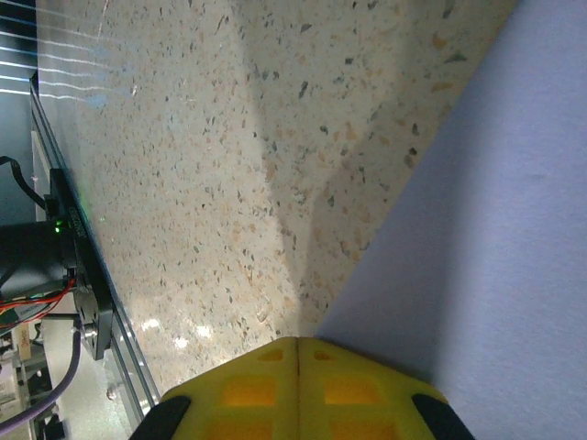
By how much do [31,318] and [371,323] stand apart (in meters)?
0.337

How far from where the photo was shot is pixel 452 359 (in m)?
0.066

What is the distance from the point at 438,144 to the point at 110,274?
0.258m

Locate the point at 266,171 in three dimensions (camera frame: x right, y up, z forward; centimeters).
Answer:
(-0.8, 1.5, 10.5)

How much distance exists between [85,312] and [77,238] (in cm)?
6.1

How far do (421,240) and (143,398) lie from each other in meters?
0.226

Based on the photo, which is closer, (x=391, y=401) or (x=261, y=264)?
(x=391, y=401)

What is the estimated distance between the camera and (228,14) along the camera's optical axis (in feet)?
0.364

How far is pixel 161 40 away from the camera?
0.151 m

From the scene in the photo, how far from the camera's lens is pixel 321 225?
9.0cm

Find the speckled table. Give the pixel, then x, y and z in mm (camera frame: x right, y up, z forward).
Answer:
(229, 137), at (-21, 28, 118)

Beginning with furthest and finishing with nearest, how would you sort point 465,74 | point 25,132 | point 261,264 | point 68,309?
point 25,132 → point 68,309 → point 261,264 → point 465,74

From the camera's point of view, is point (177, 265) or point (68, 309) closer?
point (177, 265)

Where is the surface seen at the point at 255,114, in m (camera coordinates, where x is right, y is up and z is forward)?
(-0.012, 0.032, 0.106)

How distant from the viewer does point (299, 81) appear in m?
0.090

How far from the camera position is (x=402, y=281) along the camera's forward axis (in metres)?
0.072

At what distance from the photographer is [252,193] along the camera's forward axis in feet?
0.364

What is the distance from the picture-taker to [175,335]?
17.3cm

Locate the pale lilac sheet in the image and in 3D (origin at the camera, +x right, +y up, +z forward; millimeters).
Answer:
(514, 229), at (34, -1, 55)
